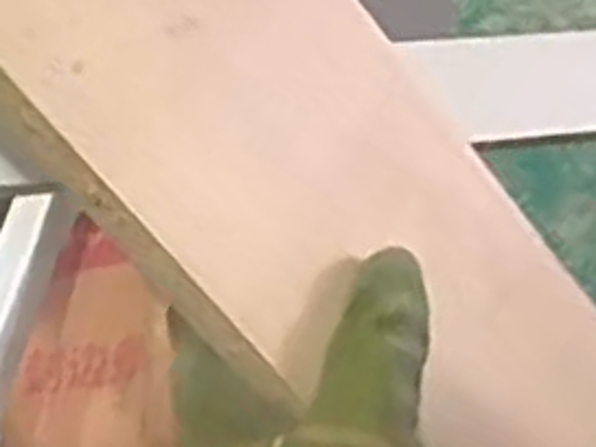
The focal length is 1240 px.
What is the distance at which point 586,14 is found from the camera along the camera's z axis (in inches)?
93.68

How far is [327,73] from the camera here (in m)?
0.393

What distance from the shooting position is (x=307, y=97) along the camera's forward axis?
15.16 inches

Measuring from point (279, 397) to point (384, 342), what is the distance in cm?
3.4

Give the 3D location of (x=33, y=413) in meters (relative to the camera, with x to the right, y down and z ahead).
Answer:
(-0.324, 0.232, 1.503)

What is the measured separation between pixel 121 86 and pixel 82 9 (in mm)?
23

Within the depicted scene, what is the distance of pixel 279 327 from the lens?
0.360 m

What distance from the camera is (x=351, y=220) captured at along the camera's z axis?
0.391m

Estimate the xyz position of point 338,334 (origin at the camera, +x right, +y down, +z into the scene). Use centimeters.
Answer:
(1.1, 3.2, 36.7)

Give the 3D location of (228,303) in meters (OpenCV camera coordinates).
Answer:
(-0.020, 0.022, 0.350)

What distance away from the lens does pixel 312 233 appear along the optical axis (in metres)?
0.377

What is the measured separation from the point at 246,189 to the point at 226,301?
35 millimetres

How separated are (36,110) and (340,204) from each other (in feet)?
0.361

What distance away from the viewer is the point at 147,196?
335mm

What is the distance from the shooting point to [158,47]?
1.143 ft

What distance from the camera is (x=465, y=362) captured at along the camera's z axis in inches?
16.41
